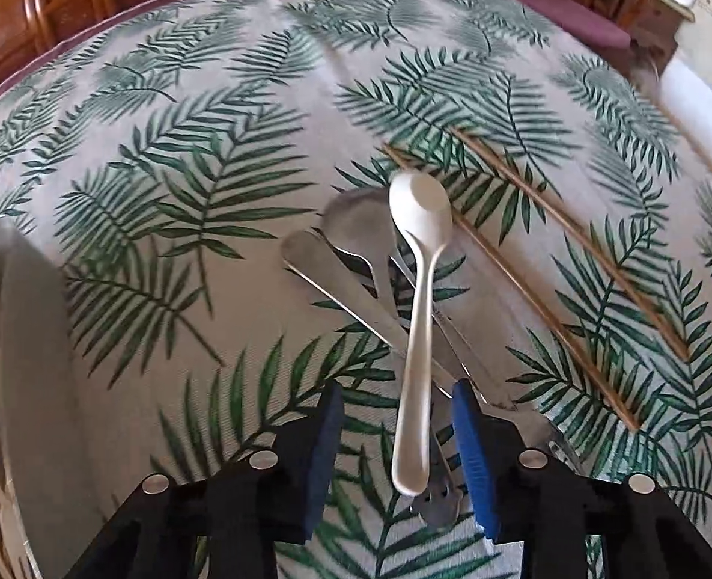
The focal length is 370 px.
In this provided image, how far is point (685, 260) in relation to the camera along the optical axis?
0.183m

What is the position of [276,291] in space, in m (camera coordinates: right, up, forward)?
(-0.036, -0.001, 0.164)

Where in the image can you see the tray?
[33, 309]

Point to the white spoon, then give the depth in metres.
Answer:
(420,321), 0.143 metres

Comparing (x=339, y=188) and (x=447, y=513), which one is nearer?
(x=447, y=513)

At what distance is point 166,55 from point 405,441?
37.4cm

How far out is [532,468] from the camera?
0.224 feet

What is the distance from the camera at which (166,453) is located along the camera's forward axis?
129 mm

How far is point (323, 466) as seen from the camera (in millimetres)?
84

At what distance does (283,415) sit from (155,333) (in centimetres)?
7.2

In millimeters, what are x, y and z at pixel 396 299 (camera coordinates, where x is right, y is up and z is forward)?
(18, -4, 161)

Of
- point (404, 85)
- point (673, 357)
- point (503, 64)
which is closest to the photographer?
point (673, 357)

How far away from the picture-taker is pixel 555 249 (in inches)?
7.07

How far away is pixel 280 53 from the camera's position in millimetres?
263

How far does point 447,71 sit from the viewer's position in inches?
10.12

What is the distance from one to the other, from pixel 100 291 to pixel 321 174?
137 millimetres

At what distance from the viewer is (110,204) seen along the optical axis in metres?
0.185

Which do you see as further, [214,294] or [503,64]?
[503,64]

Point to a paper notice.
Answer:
(711,35)

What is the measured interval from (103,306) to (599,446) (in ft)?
0.821
